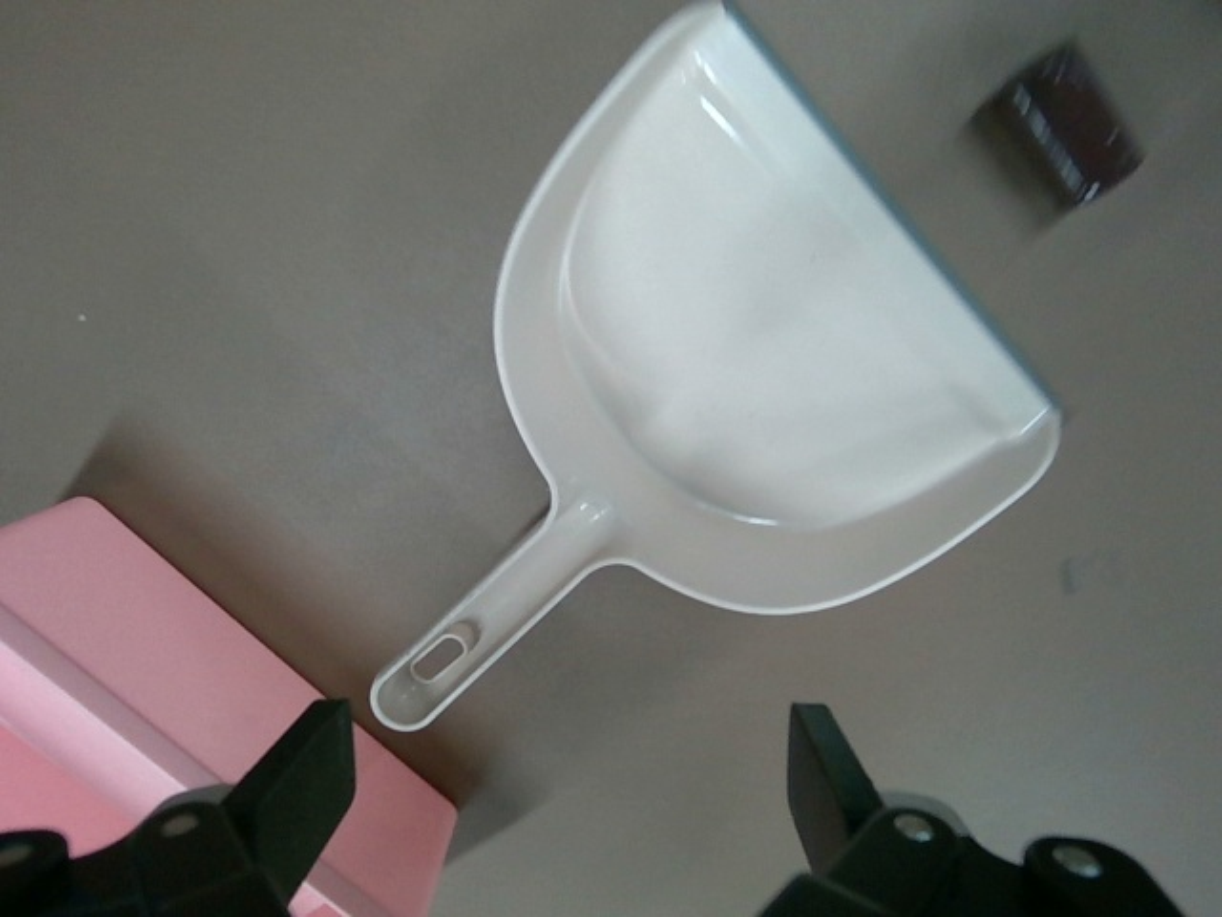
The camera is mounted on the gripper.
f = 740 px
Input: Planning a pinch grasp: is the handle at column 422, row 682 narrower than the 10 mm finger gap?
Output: No
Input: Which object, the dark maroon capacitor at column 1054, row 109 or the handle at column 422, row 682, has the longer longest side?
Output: The handle is the larger one.
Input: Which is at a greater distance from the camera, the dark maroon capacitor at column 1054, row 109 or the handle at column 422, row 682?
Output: Looks like the handle.
